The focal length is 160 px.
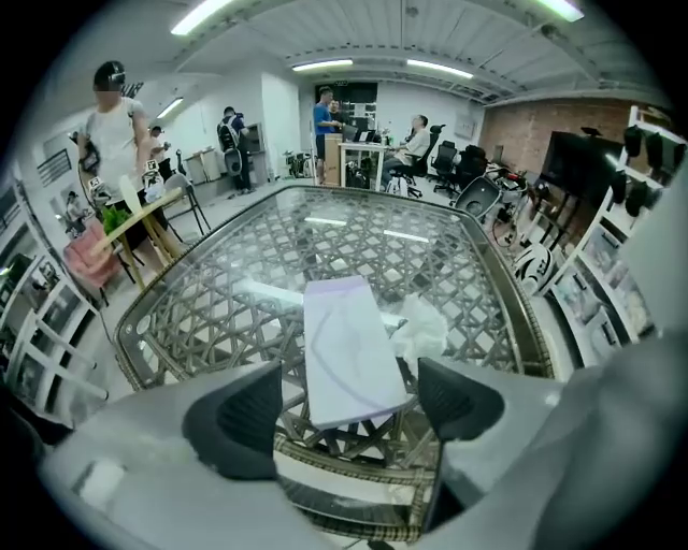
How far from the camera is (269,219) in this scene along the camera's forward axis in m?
0.334

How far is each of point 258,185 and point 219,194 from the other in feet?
2.935

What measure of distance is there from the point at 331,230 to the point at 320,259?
0.091 m

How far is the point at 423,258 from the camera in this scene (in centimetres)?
25.9

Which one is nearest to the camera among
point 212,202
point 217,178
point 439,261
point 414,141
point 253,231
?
point 439,261

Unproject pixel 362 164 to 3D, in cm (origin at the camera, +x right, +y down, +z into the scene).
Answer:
(27.3, -222.2, 270.7)

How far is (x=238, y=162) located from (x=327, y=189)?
291.2cm

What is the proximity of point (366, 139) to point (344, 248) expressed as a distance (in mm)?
2316

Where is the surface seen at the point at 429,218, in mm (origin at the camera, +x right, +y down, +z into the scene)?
(204, -158, 371)

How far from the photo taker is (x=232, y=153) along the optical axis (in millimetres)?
1889

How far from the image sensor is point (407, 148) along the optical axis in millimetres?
1788

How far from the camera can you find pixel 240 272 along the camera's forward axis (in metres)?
0.215

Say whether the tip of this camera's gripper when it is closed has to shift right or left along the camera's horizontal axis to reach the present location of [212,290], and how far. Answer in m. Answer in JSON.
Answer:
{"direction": "left", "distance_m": 0.199}

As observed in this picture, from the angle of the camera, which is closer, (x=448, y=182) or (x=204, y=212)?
(x=204, y=212)

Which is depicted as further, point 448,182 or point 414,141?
point 448,182

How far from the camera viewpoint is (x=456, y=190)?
272.0 cm

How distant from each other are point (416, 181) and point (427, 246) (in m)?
4.233

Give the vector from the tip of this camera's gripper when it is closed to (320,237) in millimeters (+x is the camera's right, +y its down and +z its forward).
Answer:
(-58, -131, 176)

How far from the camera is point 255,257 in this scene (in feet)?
0.794

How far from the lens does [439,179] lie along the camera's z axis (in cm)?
356.7

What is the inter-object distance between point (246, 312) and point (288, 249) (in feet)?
0.414

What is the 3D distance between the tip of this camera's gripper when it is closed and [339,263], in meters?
0.152

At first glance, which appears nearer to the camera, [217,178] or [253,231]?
[253,231]

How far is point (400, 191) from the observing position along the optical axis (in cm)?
175.1

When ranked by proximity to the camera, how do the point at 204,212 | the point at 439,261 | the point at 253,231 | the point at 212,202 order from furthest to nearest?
the point at 212,202 → the point at 204,212 → the point at 253,231 → the point at 439,261

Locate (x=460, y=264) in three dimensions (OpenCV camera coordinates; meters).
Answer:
(0.198, -0.029, 0.253)
